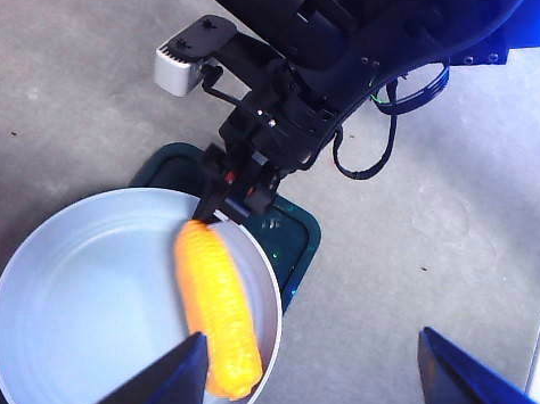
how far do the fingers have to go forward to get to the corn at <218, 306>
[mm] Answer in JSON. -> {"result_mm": 230}
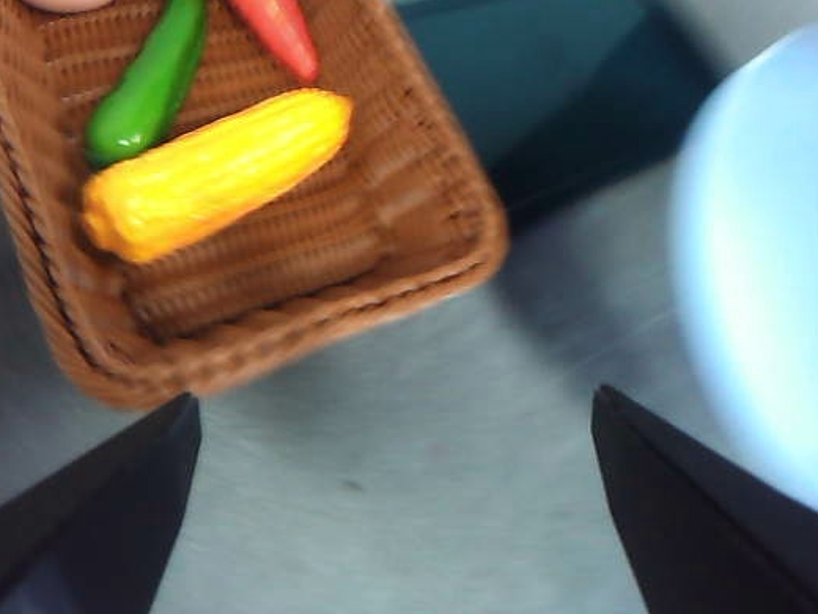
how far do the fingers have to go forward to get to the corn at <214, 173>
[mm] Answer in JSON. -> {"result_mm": 194}
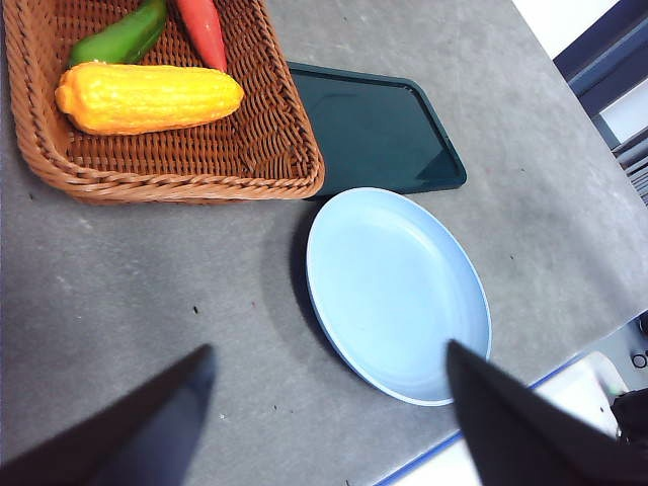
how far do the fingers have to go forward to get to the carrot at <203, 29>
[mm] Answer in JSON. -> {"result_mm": 326}
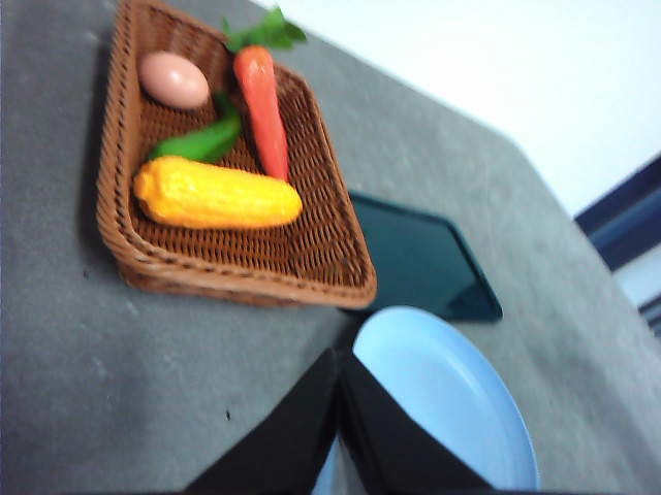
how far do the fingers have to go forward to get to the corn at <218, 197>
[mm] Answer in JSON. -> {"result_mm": 210}
